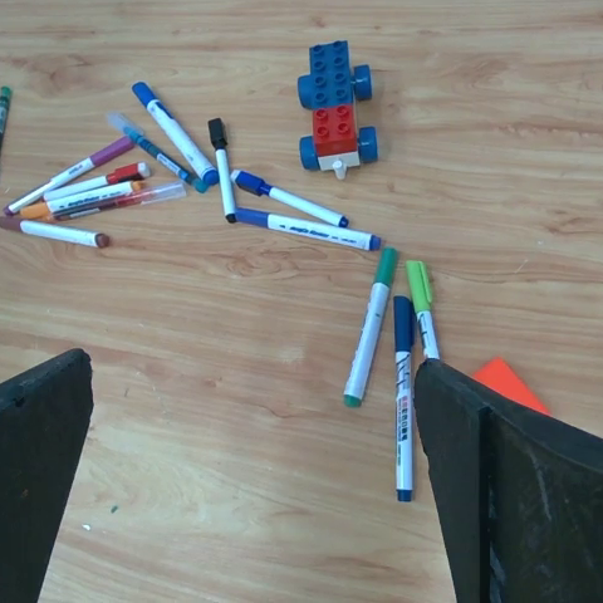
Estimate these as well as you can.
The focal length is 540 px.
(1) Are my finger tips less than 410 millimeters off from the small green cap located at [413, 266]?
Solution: Yes
